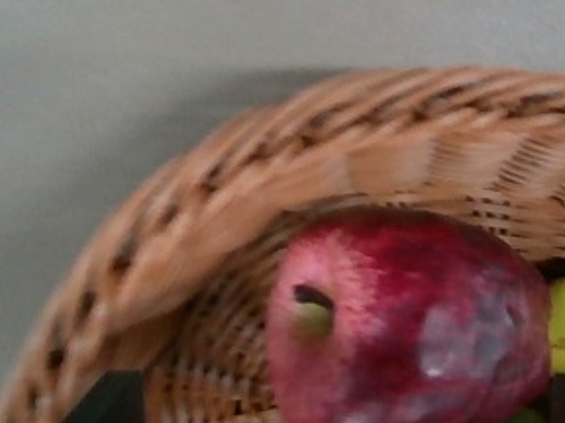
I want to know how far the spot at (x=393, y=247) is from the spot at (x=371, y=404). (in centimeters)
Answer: 3.8 centimeters
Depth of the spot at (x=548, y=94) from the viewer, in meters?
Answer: 0.191 meters
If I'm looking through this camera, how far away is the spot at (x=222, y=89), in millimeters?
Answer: 244 millimeters
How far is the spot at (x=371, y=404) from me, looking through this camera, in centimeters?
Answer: 18.6 centimeters
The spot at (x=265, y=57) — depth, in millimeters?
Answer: 243 millimeters
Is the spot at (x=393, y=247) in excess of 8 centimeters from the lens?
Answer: yes
